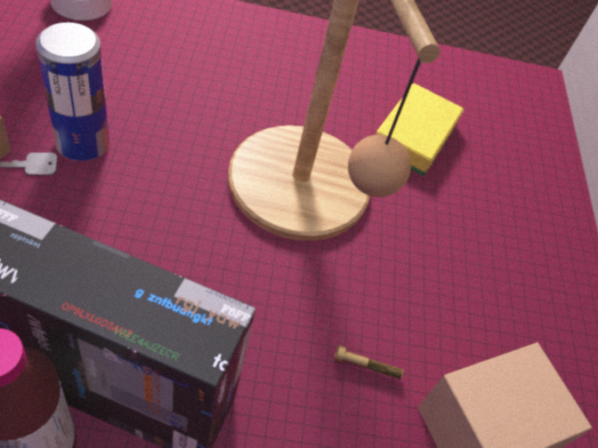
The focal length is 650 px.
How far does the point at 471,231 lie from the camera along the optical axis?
69.1cm

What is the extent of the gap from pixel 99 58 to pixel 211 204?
0.173m

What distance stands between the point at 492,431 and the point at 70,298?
318mm

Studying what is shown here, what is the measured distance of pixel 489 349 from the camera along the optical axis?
60.7cm

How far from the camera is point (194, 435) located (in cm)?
45.6

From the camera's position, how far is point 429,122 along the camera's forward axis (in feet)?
2.429

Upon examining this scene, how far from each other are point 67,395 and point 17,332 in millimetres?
86

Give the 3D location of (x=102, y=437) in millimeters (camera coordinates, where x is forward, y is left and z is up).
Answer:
(503, 152, -165)

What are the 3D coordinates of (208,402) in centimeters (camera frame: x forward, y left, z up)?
(40.1, 5.6, -11.0)

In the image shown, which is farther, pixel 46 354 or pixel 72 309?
pixel 46 354

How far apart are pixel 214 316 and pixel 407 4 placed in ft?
0.728

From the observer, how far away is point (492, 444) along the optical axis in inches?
18.82

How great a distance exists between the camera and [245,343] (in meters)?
0.438

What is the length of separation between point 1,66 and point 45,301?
432 mm

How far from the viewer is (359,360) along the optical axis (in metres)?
0.564

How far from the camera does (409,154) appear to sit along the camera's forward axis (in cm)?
71.4

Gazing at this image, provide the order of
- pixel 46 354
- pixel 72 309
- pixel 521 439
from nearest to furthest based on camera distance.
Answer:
1. pixel 72 309
2. pixel 46 354
3. pixel 521 439

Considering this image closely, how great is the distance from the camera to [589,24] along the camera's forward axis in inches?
32.95

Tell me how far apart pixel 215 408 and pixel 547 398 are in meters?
0.266

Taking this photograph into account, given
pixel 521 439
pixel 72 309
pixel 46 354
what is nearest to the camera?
pixel 72 309

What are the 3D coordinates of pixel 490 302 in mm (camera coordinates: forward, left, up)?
(639, -190, -78)
